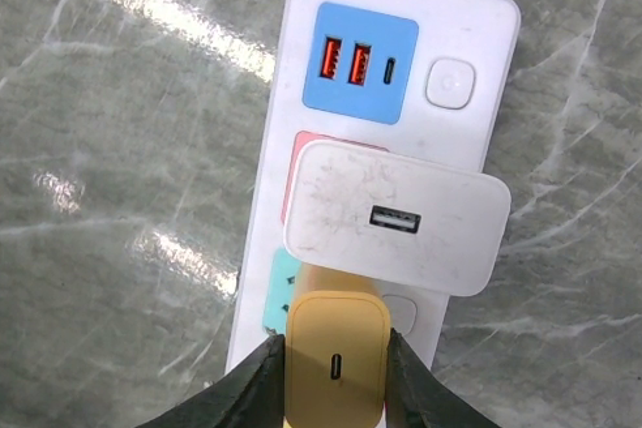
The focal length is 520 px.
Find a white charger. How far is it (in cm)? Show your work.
Position in the image: (396, 221)
Edge pixels: (290, 194), (500, 242)
Span in the image = √((500 − 290)² + (242 − 194)²) = 215 px
Physical span ≈ 5.4 cm
Distance from the camera = focal length × physical span ÷ span in the image = 520 × 5.4 ÷ 215 = 13.1 cm
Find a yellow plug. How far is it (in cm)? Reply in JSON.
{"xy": [337, 352], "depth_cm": 13.6}
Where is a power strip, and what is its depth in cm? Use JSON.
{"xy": [480, 33], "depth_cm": 16.8}
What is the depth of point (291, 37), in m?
0.171
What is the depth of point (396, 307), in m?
0.191
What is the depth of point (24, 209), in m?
0.219
